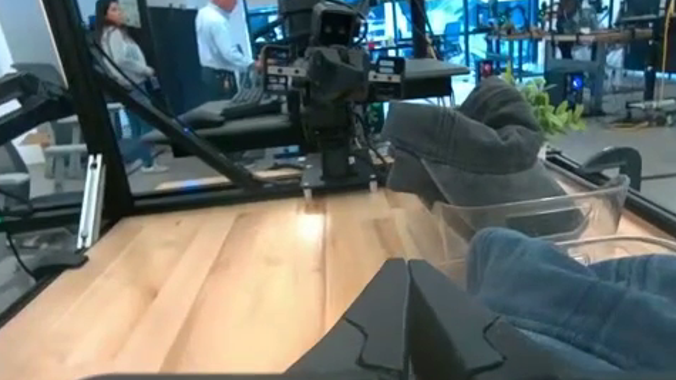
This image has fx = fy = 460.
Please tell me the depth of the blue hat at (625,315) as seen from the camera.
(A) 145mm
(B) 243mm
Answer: (A)
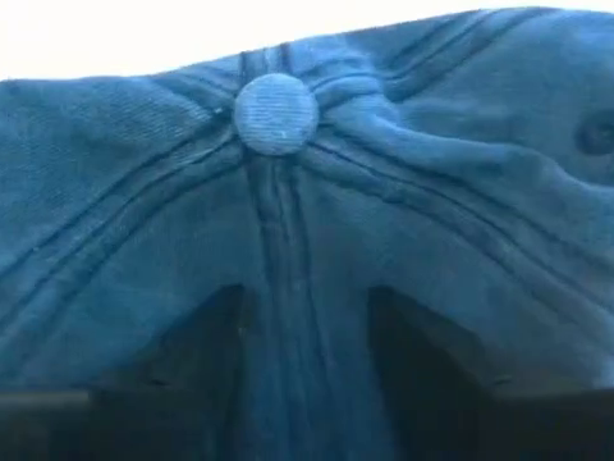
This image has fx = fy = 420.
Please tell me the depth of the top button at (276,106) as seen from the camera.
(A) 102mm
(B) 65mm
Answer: (A)
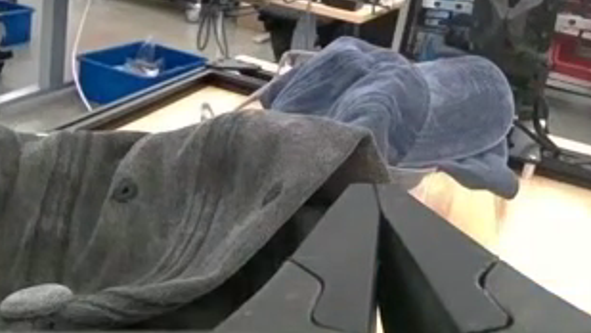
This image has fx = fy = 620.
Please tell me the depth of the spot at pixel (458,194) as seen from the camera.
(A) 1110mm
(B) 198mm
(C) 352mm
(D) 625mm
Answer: (D)
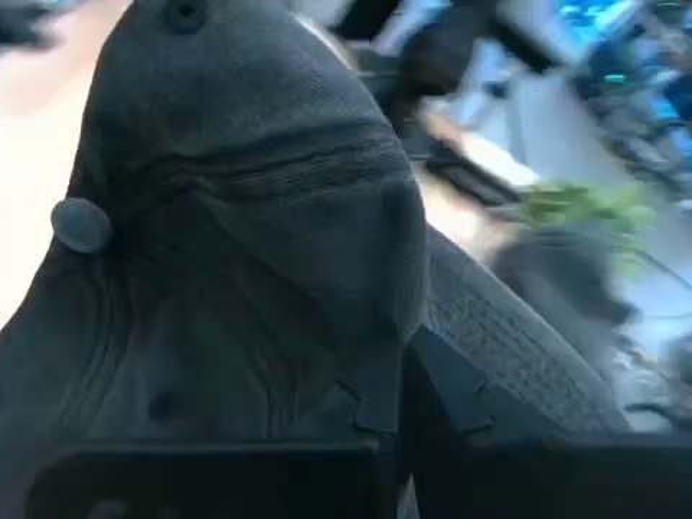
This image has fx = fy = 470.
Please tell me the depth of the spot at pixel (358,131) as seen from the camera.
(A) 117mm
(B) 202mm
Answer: (A)
